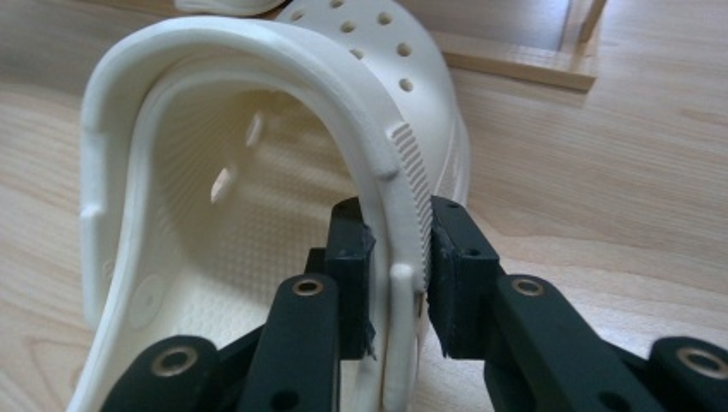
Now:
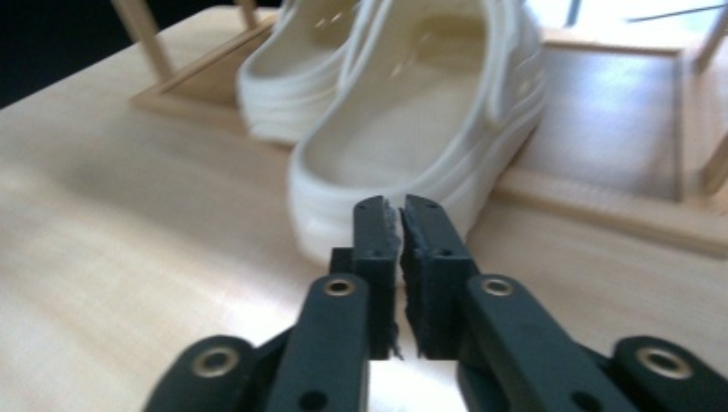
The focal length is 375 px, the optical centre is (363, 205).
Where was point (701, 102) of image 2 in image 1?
out of view
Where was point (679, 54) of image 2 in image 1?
out of view
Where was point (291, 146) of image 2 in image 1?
hidden
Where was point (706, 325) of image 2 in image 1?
[559, 138]
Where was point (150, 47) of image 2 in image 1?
out of view
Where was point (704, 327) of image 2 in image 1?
[558, 140]
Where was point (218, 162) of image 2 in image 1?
hidden
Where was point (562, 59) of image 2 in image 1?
out of view
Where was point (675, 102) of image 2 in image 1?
out of view
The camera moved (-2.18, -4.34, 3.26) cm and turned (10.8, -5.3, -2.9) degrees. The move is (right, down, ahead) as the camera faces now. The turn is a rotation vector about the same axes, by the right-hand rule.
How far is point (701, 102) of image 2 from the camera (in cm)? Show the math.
Match in image 1: out of view, so can't triangulate
Estimated depth ≈ 25.0 cm
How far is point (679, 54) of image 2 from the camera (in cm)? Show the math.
Match in image 1: out of view, so can't triangulate
Estimated depth ≈ 29.6 cm
